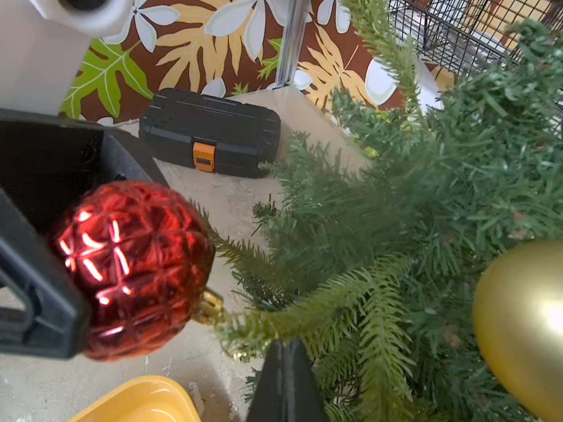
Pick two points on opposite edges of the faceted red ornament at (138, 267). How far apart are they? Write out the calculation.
True size: about 5.2 cm
Edge pixels: (112, 182), (162, 345)
Size in the image = sqrt((162 - 112)^2 + (345 - 182)^2) = 170 px
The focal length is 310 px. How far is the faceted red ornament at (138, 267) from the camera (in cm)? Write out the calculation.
Depth = focal length * true size / size in the image = 310 * 5.2 / 170 = 9.5 cm
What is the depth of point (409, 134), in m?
0.16
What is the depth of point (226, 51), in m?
0.72
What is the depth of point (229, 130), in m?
0.56
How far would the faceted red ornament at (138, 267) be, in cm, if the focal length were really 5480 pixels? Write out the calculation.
Depth = focal length * true size / size in the image = 5480 * 5.2 / 170 = 167.6 cm
